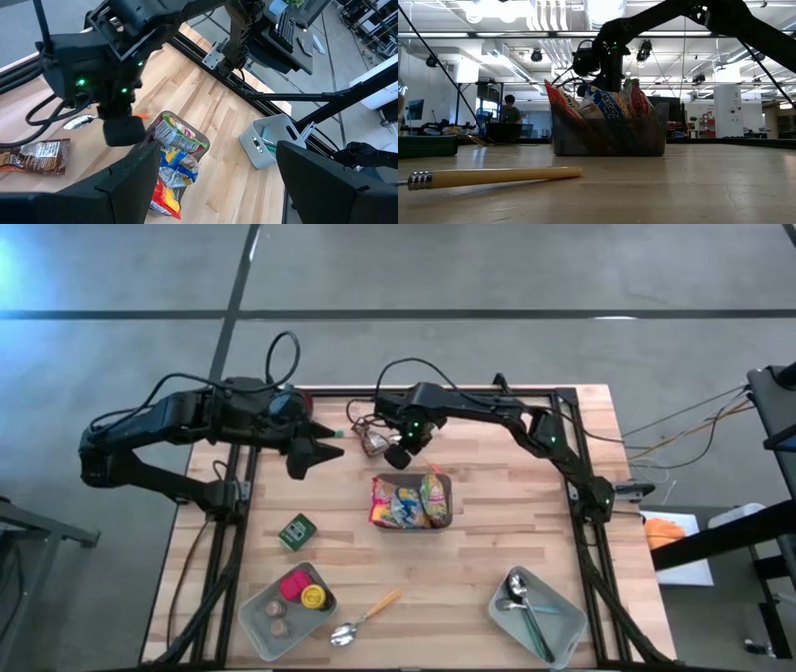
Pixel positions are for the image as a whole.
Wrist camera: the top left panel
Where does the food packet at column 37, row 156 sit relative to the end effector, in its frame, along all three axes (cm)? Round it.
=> 30 left / 13 down / 21 forward
